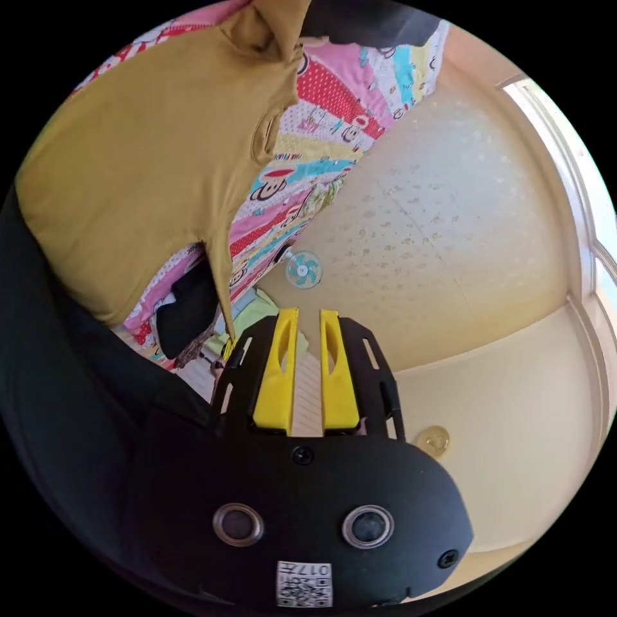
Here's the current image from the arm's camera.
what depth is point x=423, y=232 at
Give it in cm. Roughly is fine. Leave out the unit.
128

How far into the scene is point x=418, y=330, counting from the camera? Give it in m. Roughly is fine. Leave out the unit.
1.97

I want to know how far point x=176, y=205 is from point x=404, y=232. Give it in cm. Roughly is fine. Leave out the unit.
161

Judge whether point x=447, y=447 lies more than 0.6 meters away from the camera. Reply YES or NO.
YES.

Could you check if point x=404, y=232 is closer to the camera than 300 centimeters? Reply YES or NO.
YES.

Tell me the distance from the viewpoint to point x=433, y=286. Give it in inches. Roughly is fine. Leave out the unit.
61

